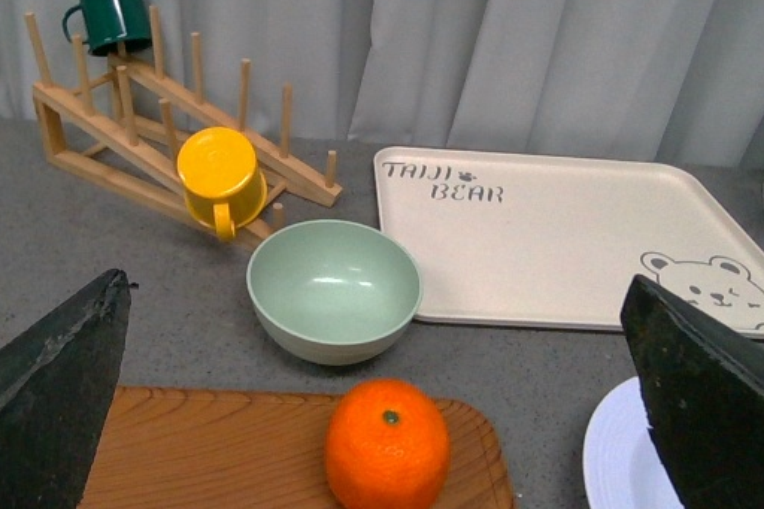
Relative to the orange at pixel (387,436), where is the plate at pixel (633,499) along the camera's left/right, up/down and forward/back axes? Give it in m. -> Right by 0.151 m, then down by 0.051 m, then forward by 0.028 m.
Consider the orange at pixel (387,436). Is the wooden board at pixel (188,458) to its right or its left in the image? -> Left.
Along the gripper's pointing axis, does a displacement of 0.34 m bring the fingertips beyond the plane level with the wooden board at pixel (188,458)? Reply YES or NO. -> YES.
